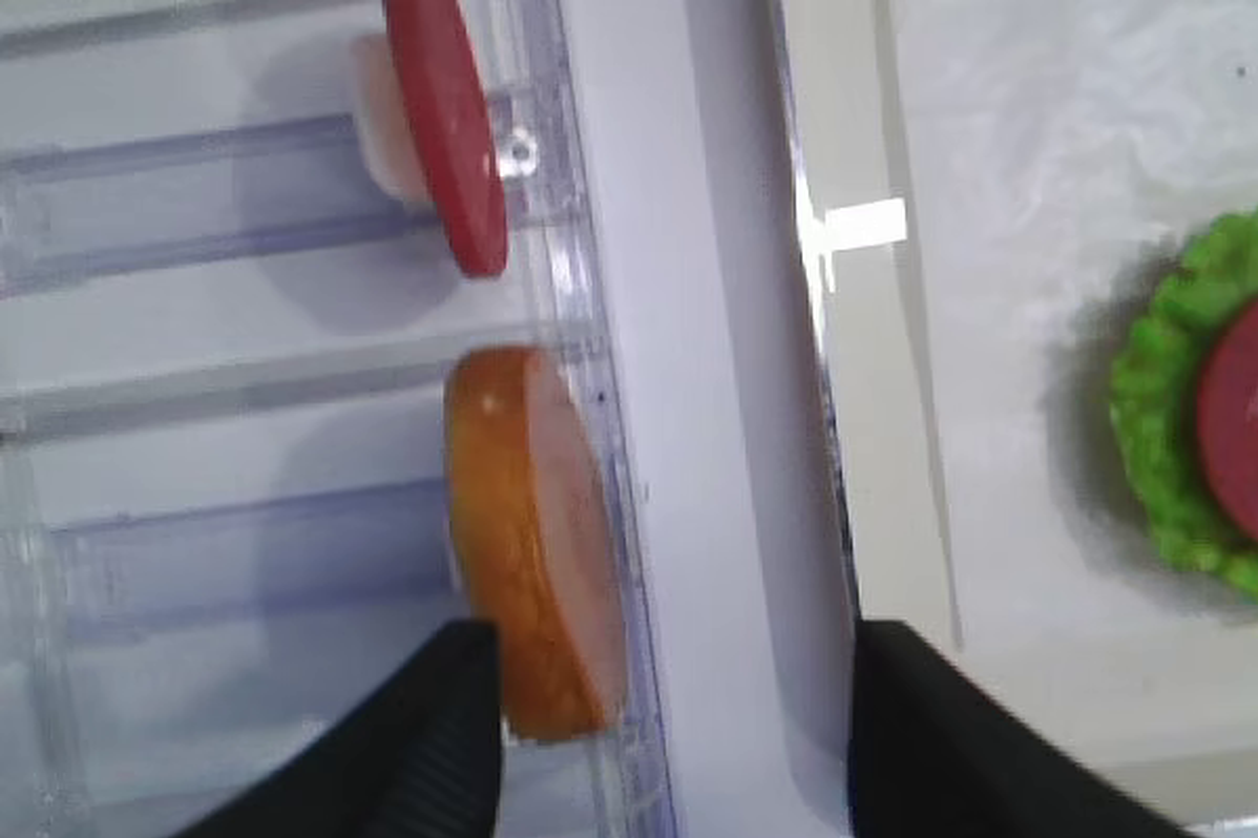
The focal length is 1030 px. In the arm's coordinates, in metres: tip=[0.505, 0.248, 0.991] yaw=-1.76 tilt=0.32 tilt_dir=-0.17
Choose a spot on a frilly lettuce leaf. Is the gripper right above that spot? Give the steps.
Frilly lettuce leaf: pixel (1256, 250)
Spot straight below the gripper: (677, 518)
Error right in the image ≈ 0.151 m
Error up in the image ≈ 0.072 m
Image right, in the arm's axes = (cos(yaw), sin(yaw)) = (cos(-1.76), sin(-1.76)) = (-0.188, -0.982)
Image up, in the arm's axes = (-sin(yaw), cos(yaw)) = (0.982, -0.188)
Move = error right · image right + error up · image up = 0.151 · (-0.188, -0.982) + 0.072 · (0.982, -0.188) = (0.042, -0.162) m
New position = tip + move = (0.505, 0.248) + (0.042, -0.162) = (0.547, 0.086) m
Distance to move = √(0.042² + (-0.162)²) = 0.167 m
Lined up (within 0.02 m)? 0.167 ≥ 0.02, so no
